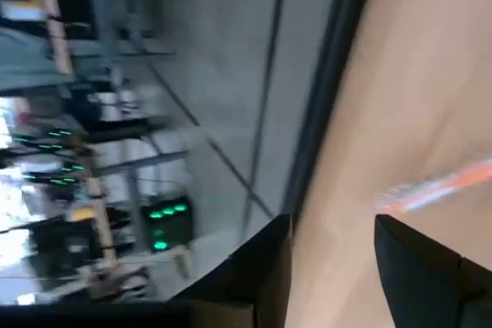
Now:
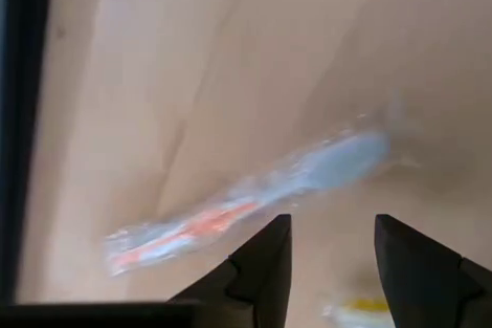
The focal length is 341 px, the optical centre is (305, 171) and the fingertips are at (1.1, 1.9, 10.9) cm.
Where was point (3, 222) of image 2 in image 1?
[302, 185]
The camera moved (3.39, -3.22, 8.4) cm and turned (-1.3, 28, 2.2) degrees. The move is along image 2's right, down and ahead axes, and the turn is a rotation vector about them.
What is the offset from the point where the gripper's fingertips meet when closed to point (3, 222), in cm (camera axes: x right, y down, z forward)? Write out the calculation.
Same point in image 1: (302, 185)
Lens distortion: small
Corrected for the turn = (302, 185) rotated by (1.3, -28, -2.2) degrees = (120, 182)
Shift in x = 120 - 3 = 117 px
Pixels from centre = 120 - 305 = -185 px
Depth = (focal length * move right - pixels from centre * move ahead) / shift = (341 * 3.39 - (-185) * 8.4) / 117 = (1155.99 - (-1554)) / 117 = 2709.99 / 117 = 23.2 cm
Right of the camera: about -20.8 cm
Down from the camera: about 3.5 cm
From the fingertips = (right, down, depth) - fingertips = (-20.8, 3.5, 23.2) - (1.1, 1.9, 10.9) = (-21.9, 1.6, 12.3) cm
Is that point where the fingertips would close? no
